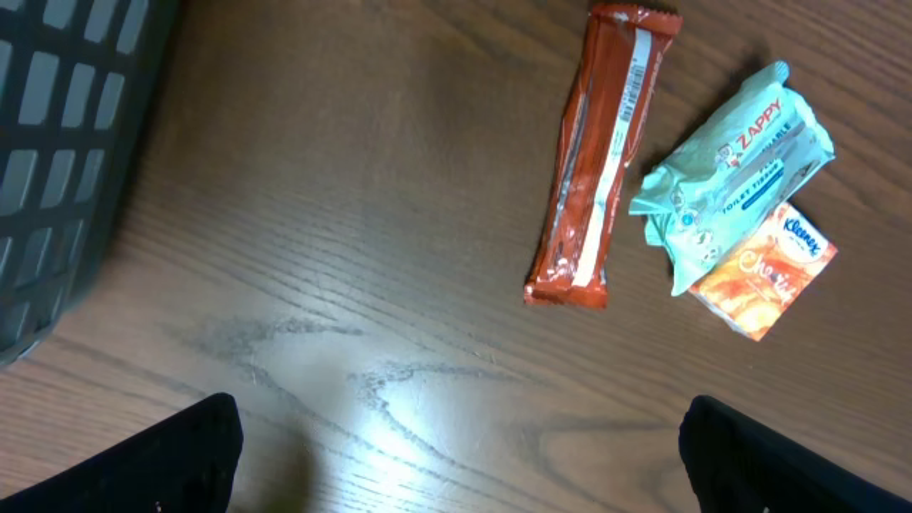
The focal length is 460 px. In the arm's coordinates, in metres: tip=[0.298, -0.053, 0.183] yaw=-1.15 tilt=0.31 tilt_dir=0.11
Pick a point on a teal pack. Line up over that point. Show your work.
Teal pack: at (751, 156)
Spot straight below the gripper: (427, 262)
Offset right in the picture ≈ 0.177 m
Offset up in the picture ≈ 0.065 m
Picture right, in the arm's axes = (cos(yaw), sin(yaw)) = (cos(-1.15), sin(-1.15)) = (0.408, -0.913)
Picture up, in the arm's axes = (-sin(yaw), cos(yaw)) = (0.913, 0.408)
Move = offset right × picture right + offset up × picture up = 0.177 × (0.408, -0.913) + 0.065 × (0.913, 0.408) = (0.132, -0.135) m
New position = tip + move = (0.298, -0.053) + (0.132, -0.135) = (0.430, -0.188) m
Distance to move = √(0.132² + (-0.135)²) = 0.189 m
Lined up before moving (within 0.02 m)? 0.189 ≥ 0.02, so no
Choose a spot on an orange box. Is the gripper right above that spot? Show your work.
Orange box: at (748, 291)
Spot straight below the gripper: (427, 262)
Offset right in the picture ≈ 0.190 m
Offset up in the picture ≈ -0.014 m
Picture right, in the arm's axes = (cos(yaw), sin(yaw)) = (cos(-1.15), sin(-1.15)) = (0.408, -0.913)
Picture up, in the arm's axes = (-sin(yaw), cos(yaw)) = (0.913, 0.408)
Move = offset right × picture right + offset up × picture up = 0.190 × (0.408, -0.913) + (-0.014) × (0.913, 0.408) = (0.065, -0.179) m
New position = tip + move = (0.298, -0.053) + (0.065, -0.179) = (0.363, -0.232) m
Distance to move = √(0.065² + (-0.179)²) = 0.190 m
Lined up (within 0.02 m)? 0.190 ≥ 0.02, so no
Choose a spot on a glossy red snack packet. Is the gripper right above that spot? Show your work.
Glossy red snack packet: at (631, 30)
Spot straight below the gripper: (427, 262)
Offset right in the picture ≈ 0.112 m
Offset up in the picture ≈ 0.133 m
Picture right, in the arm's axes = (cos(yaw), sin(yaw)) = (cos(-1.15), sin(-1.15)) = (0.408, -0.913)
Picture up, in the arm's axes = (-sin(yaw), cos(yaw)) = (0.913, 0.408)
Move = offset right × picture right + offset up × picture up = 0.112 × (0.408, -0.913) + 0.133 × (0.913, 0.408) = (0.167, -0.048) m
New position = tip + move = (0.298, -0.053) + (0.167, -0.048) = (0.465, -0.101) m
Distance to move = √(0.167² + (-0.048)²) = 0.174 m
Lined up (within 0.02 m)? 0.174 ≥ 0.02, so no
